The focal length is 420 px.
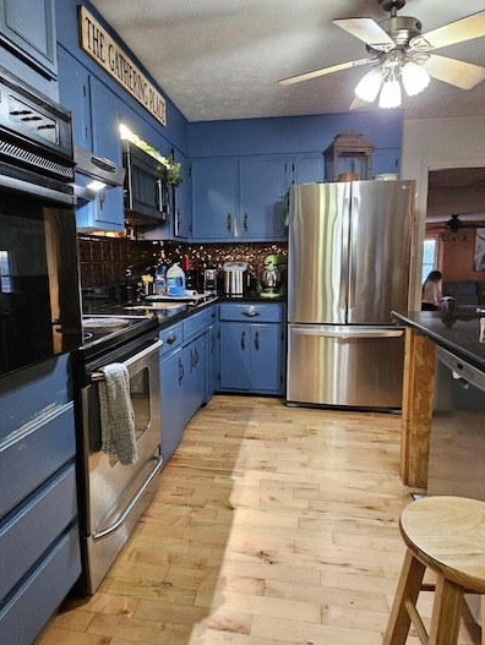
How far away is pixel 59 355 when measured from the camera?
126 centimetres

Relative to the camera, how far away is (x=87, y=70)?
1921 mm

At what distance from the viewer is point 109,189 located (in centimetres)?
206

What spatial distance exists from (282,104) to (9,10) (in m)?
2.67

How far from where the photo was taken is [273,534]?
185 centimetres

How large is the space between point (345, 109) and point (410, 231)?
3.92 feet

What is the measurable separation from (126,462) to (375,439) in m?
1.92

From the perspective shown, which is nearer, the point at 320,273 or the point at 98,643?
the point at 98,643

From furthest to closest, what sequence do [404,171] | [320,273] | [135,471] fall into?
[404,171], [320,273], [135,471]

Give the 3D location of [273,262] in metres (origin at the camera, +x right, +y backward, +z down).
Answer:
(0.28, -3.86, -0.56)

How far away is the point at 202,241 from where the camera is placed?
3.91 m

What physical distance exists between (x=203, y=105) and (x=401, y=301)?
87.9 inches

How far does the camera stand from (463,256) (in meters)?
9.76

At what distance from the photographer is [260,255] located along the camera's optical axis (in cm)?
410

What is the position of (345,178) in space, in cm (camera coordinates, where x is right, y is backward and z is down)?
(82, -337, -116)

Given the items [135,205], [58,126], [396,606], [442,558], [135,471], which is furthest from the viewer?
[135,205]

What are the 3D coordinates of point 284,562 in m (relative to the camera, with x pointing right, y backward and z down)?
(0.16, -1.69, 0.95)

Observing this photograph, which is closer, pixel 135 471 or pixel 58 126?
pixel 58 126

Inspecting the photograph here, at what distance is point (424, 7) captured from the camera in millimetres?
2083

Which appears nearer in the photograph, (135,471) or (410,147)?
(135,471)

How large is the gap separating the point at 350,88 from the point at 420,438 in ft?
8.01

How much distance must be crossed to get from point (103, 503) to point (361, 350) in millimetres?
2369

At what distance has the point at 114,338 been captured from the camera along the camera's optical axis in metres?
1.60
